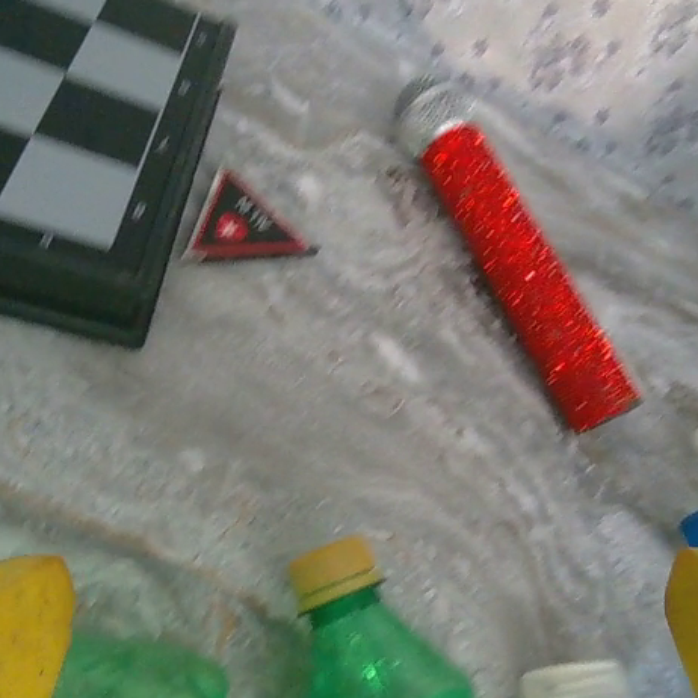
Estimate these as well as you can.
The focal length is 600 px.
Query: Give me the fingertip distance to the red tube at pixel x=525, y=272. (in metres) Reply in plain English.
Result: The red tube at pixel x=525, y=272 lies roughly 0.259 m from the fingertips.
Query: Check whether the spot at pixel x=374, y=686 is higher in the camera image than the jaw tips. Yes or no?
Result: No.
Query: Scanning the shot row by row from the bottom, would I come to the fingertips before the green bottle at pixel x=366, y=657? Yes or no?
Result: No.
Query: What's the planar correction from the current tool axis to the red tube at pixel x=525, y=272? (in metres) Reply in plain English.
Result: In the end effector's frame, pointing the fingers straight at the red tube at pixel x=525, y=272 calls for a shift of 0.086 m to the right and 0.022 m down.
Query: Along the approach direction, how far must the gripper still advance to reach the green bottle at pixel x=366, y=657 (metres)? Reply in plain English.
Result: Only counting the approach direction, the green bottle at pixel x=366, y=657 is forward of the fingertip plane by 0.056 m.
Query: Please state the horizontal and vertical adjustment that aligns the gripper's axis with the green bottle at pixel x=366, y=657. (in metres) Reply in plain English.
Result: The in-plane displacement from the gripper axis to the green bottle at pixel x=366, y=657 amounts to 0.001 m to the right and 0.088 m down.
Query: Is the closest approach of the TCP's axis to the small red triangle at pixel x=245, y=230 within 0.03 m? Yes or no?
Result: no
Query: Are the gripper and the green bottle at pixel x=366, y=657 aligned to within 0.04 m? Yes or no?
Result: no
